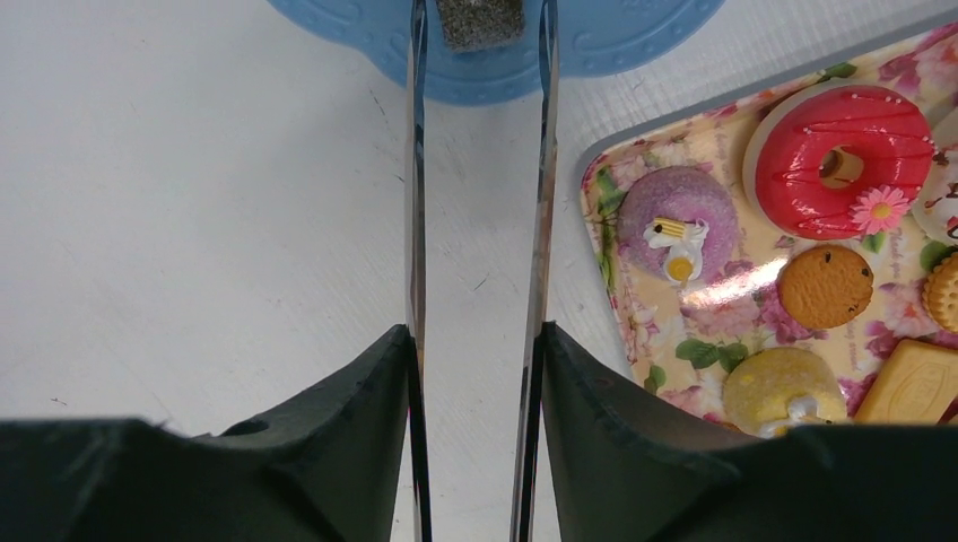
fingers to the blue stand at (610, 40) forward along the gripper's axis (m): 0.134
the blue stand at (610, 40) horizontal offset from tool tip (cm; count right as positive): 5.9
